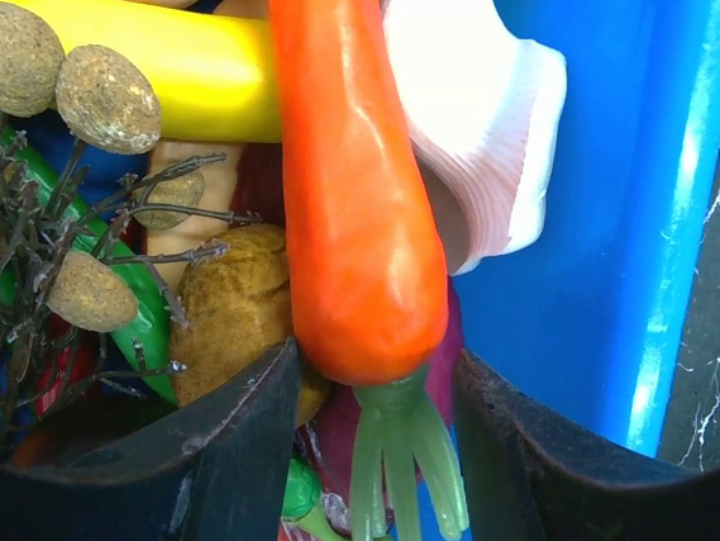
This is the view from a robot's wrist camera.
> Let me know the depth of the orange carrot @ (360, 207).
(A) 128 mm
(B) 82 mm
(A)
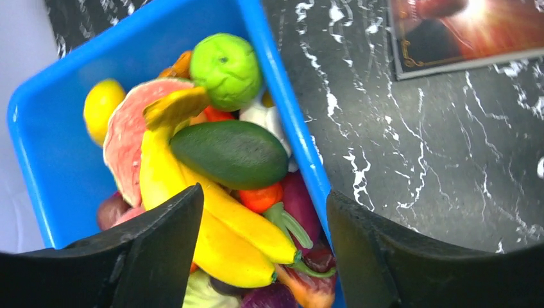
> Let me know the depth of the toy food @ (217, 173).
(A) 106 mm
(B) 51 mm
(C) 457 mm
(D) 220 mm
(D)
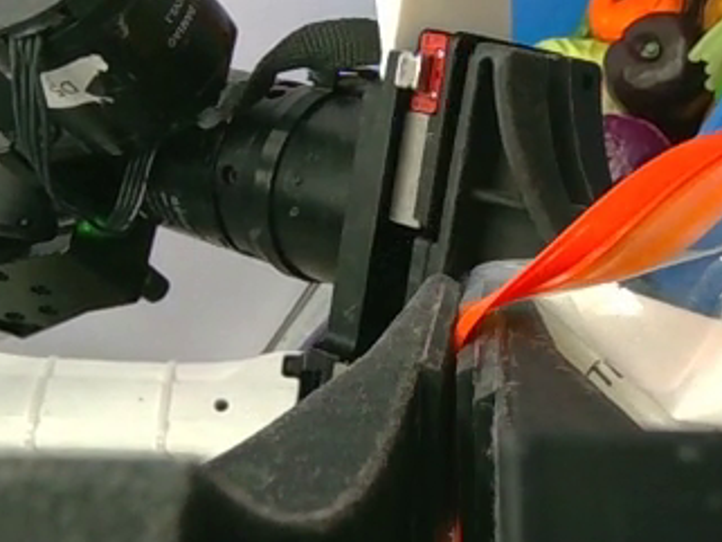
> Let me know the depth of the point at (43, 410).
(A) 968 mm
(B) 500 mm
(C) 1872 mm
(B)
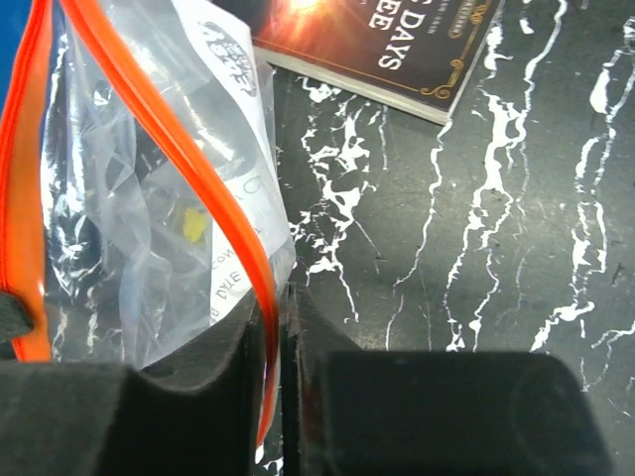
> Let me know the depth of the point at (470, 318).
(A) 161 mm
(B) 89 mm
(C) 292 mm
(C)
